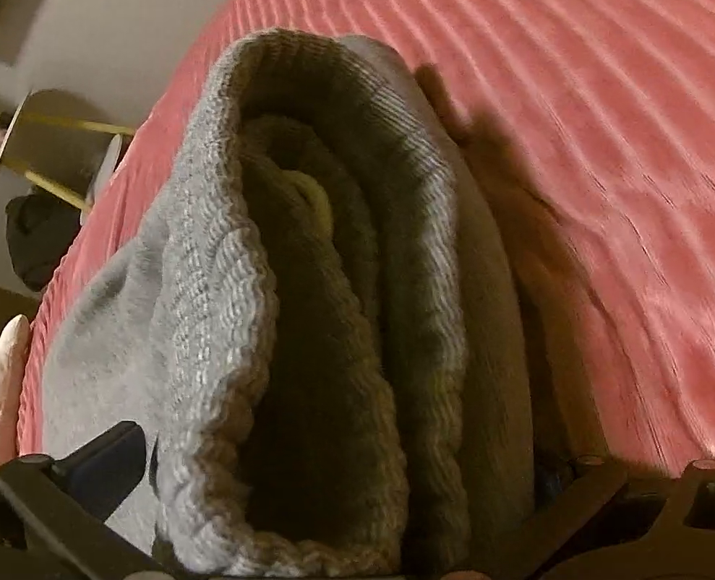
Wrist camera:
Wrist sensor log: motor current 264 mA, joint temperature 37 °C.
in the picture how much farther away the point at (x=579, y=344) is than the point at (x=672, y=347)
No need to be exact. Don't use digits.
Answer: two centimetres
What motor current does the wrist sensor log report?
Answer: The reported motor current is 264 mA.
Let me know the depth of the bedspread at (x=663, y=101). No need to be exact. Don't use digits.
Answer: thirteen centimetres
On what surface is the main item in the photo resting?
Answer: It is resting on what appears to be a bed with a pinkish-red ribbed cover.
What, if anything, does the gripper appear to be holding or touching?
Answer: Grey fabric with a ribbed edge
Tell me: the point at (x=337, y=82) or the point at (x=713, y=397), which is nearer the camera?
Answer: the point at (x=713, y=397)
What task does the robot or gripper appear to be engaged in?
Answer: Handling or folding a garment
